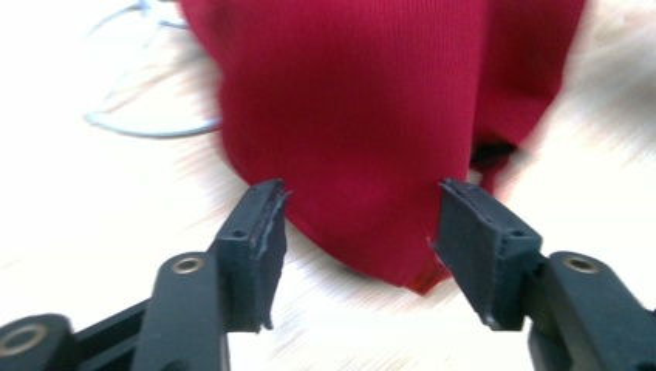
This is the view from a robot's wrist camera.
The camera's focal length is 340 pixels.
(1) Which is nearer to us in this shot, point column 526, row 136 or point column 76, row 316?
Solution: point column 76, row 316
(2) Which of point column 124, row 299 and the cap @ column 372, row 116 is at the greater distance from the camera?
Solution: point column 124, row 299
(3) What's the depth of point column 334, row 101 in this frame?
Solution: approximately 0.121 m
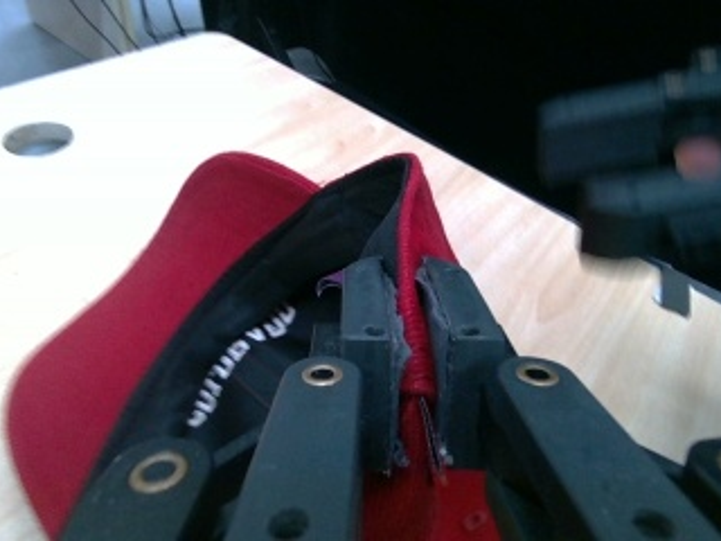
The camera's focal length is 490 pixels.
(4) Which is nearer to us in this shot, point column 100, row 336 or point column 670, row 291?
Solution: point column 100, row 336
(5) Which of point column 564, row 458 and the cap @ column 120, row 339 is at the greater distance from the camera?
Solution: the cap @ column 120, row 339
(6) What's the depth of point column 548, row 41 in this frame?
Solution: approximately 0.861 m
